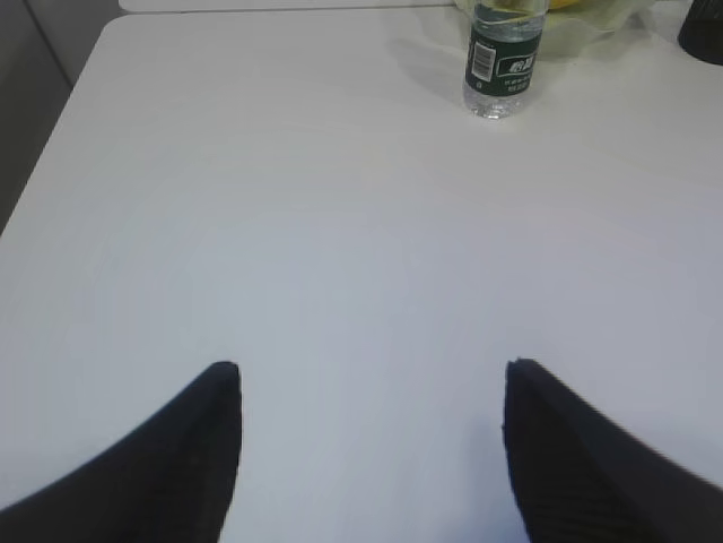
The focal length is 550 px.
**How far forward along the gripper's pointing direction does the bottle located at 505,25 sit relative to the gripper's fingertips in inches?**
15.4 inches

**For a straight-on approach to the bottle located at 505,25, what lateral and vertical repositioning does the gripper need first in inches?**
right by 4.4 inches, up by 3.2 inches

